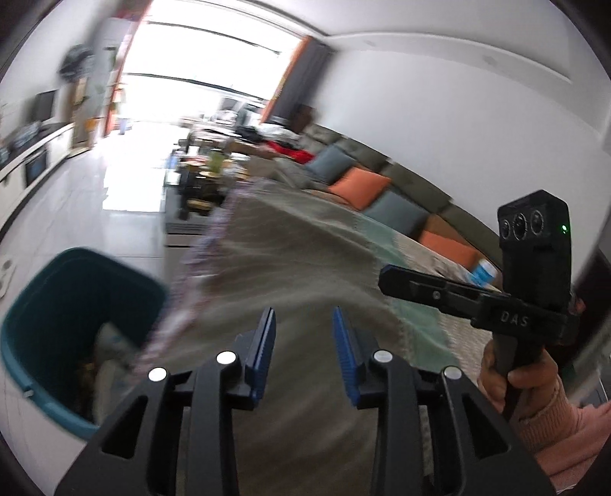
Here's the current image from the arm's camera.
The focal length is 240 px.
Which object has the greater depth, the surface at (486, 311) or the surface at (255, 216)? -> surface at (255, 216)
Please tell me the depth of the surface at (233, 111) as seen from the camera. Measure in metres. No need to be exact. Just the number. -> 3.3
Please tell me the depth of the surface at (453, 188) as seen from the camera. Measure in metres. No need to be exact. Just the number. -> 1.7
So how far away from us is the surface at (213, 68) in this picture? Measure in metres. No need to be exact. Just the number. -> 3.1
